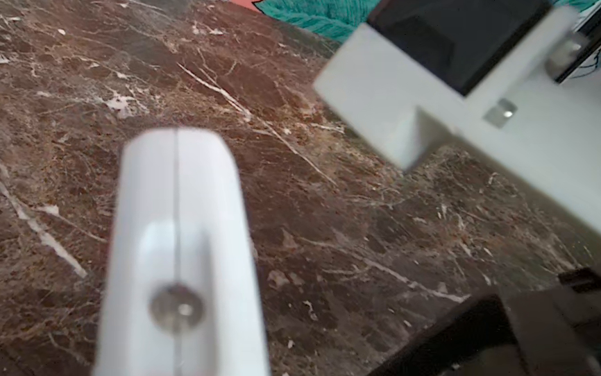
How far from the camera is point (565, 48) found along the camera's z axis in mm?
113

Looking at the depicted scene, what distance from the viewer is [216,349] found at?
7.2 cm

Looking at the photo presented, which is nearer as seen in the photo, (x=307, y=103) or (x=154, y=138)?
(x=154, y=138)

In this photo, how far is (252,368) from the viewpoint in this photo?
0.07 m

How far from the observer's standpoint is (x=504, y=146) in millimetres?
109

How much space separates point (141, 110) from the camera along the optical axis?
33.2 centimetres

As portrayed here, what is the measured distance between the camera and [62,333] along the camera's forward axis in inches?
7.90

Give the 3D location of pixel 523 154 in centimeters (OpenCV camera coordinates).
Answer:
(4.3, -0.7, 10.8)

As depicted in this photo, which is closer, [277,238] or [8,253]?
[8,253]

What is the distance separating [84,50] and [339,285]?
0.25m

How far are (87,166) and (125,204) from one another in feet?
0.69

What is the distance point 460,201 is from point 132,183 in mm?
483

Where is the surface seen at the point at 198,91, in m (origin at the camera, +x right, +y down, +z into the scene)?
(-0.090, -0.078, 0.392)

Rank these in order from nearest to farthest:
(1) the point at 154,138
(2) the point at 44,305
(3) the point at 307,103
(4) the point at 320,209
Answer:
(1) the point at 154,138 → (2) the point at 44,305 → (4) the point at 320,209 → (3) the point at 307,103

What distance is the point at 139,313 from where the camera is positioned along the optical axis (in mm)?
72

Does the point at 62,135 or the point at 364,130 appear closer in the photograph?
the point at 364,130

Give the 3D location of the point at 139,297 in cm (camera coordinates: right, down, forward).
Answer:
(-2.6, 1.7, 7.3)

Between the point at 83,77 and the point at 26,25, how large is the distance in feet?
0.21

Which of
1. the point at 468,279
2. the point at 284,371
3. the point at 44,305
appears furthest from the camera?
the point at 468,279

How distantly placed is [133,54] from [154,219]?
0.34 metres

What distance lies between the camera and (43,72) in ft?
0.97

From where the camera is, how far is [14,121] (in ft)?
0.84

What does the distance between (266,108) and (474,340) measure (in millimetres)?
312
